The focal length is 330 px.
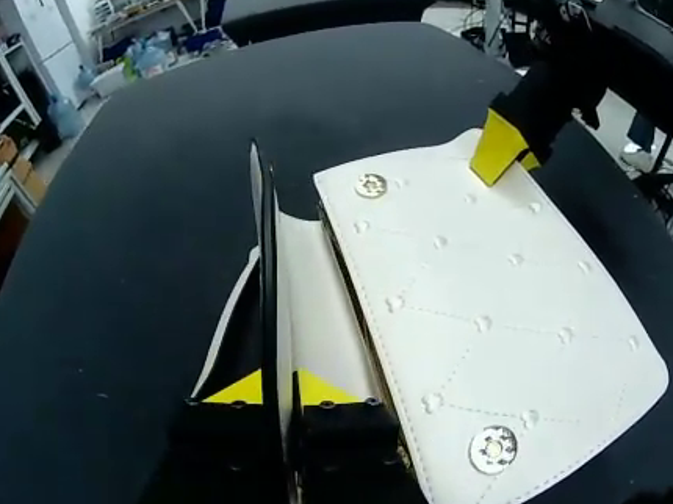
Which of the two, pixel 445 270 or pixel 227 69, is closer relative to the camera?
pixel 445 270

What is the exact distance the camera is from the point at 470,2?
12.134ft

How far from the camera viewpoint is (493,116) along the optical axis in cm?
16.5

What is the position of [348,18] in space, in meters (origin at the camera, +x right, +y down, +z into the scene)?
(0.066, -0.712, 0.834)

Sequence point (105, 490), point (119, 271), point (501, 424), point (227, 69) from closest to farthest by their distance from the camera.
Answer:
point (501, 424) → point (105, 490) → point (119, 271) → point (227, 69)

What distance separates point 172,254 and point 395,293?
0.172 metres

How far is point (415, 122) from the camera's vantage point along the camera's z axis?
12.13 inches

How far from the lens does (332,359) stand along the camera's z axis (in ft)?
0.472

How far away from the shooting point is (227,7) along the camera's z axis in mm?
1018

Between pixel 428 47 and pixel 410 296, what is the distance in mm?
472

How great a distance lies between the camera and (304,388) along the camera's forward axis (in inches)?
4.01

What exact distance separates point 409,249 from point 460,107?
9.67 inches

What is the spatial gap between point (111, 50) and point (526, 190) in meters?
4.973

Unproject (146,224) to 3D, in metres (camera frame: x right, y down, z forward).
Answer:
(-0.167, -0.025, 0.258)

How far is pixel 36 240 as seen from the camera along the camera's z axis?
0.269 m

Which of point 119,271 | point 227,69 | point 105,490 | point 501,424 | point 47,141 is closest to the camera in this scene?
point 501,424

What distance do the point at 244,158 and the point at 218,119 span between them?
0.107 metres

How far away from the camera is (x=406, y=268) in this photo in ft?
0.530

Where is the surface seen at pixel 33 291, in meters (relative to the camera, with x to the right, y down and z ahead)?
(-0.292, 0.040, 0.221)

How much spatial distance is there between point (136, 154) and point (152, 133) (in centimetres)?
4.5

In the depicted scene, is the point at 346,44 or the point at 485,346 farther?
the point at 346,44

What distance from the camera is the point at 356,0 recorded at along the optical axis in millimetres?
799
